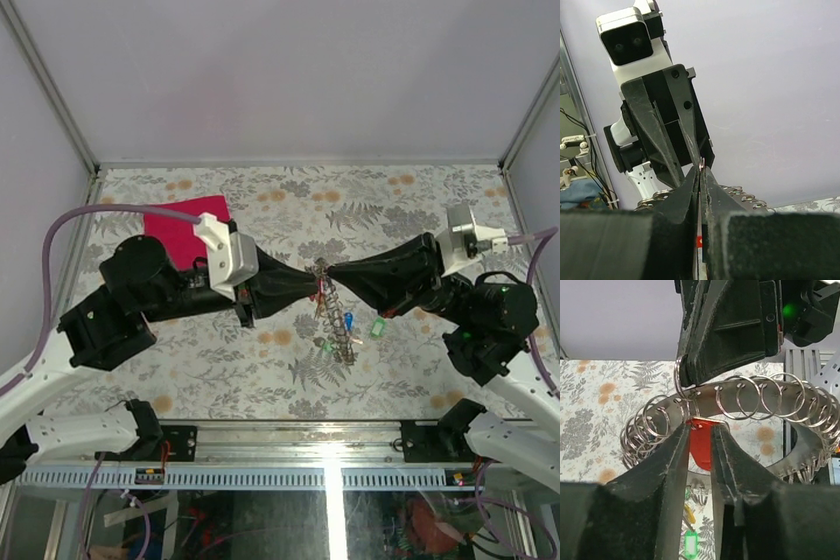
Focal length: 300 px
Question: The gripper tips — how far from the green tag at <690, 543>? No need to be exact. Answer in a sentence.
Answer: The separation between the fingertips and the green tag at <690, 543> measures 18 inches.

